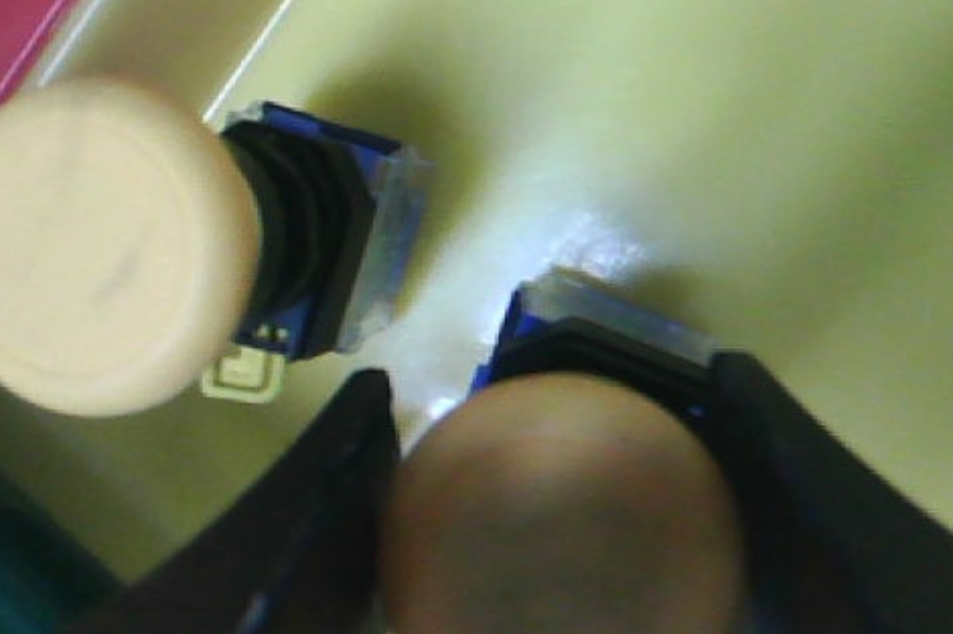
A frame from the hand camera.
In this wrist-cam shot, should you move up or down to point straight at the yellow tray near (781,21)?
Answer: up
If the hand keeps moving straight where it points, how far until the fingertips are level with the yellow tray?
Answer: 7.4 centimetres
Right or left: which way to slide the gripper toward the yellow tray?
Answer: right
